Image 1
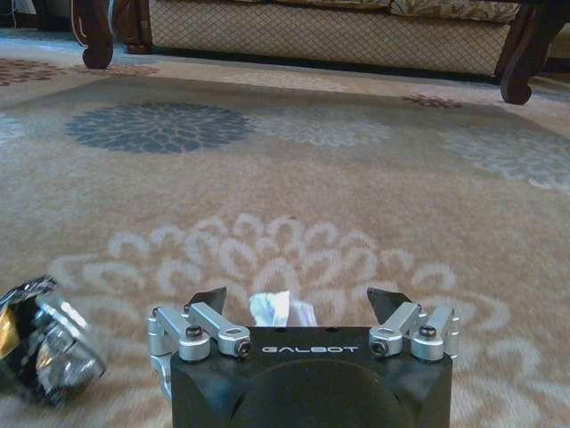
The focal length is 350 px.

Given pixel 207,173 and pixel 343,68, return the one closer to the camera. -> pixel 207,173
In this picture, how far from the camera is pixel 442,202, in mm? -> 492 mm
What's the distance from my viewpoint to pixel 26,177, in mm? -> 473 mm
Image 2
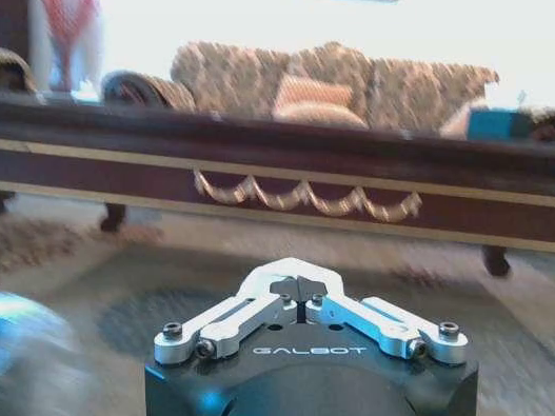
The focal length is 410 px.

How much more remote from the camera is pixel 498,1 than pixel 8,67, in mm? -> 1042 mm
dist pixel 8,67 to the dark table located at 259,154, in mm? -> 1375 mm
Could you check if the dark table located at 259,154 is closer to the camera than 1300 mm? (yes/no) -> yes
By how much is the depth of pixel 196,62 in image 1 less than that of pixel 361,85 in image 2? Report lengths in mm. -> 963 mm
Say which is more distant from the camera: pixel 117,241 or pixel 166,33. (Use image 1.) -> pixel 166,33
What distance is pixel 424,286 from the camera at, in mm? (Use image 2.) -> 1408 mm
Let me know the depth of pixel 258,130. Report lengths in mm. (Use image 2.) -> 797 mm
